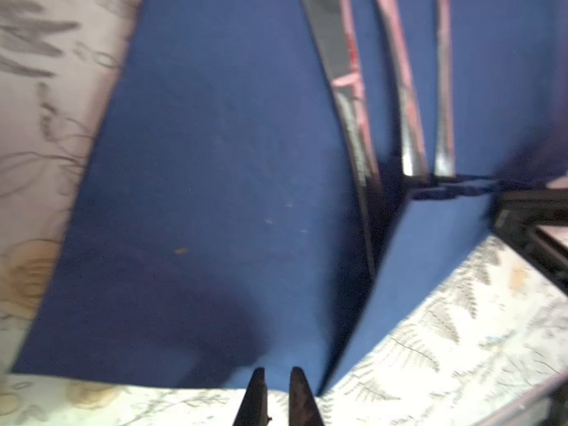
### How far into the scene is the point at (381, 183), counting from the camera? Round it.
11cm.

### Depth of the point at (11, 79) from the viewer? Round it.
7cm.

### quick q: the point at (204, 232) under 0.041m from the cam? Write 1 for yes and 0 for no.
0

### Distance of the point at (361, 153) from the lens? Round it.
11cm.

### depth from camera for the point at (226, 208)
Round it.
10cm.

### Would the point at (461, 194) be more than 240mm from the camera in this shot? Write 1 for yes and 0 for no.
0

